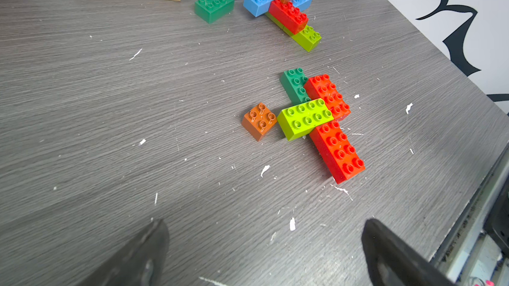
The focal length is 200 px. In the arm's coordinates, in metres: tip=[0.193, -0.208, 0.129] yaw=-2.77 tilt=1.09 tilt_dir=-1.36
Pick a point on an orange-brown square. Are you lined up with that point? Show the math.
Orange-brown square: pixel (258, 121)
Spot straight below the gripper: (225, 248)
Error right in the picture ≈ 0.025 m
Error up in the picture ≈ 0.121 m
Picture right, in the arm's axes = (cos(yaw), sin(yaw)) = (cos(-2.77), sin(-2.77)) = (-0.932, -0.363)
Picture up, in the arm's axes = (-sin(yaw), cos(yaw)) = (0.363, -0.932)
Move = error right × picture right + error up × picture up = 0.025 × (-0.932, -0.363) + 0.121 × (0.363, -0.932) = (0.021, -0.122) m
Goal = tip + move = (0.193, -0.208) + (0.021, -0.122) = (0.214, -0.330) m
Distance to move = √(0.021² + (-0.122)²) = 0.124 m
Lined up (within 0.02 m)? 0.124 ≥ 0.02, so no
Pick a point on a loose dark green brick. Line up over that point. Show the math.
Loose dark green brick: pixel (214, 5)
Spot straight below the gripper: (225, 248)
Error right in the picture ≈ -0.052 m
Error up in the picture ≈ 0.309 m
Picture right, in the arm's axes = (cos(yaw), sin(yaw)) = (cos(-2.77), sin(-2.77)) = (-0.932, -0.363)
Picture up, in the arm's axes = (-sin(yaw), cos(yaw)) = (0.363, -0.932)
Move = error right × picture right + error up × picture up = -0.052 × (-0.932, -0.363) + 0.309 × (0.363, -0.932) = (0.161, -0.269) m
Goal = tip + move = (0.193, -0.208) + (0.161, -0.269) = (0.354, -0.477) m
Distance to move = √(0.161² + (-0.269)²) = 0.313 m
Lined up before the move (within 0.02 m)? 0.313 ≥ 0.02, so no
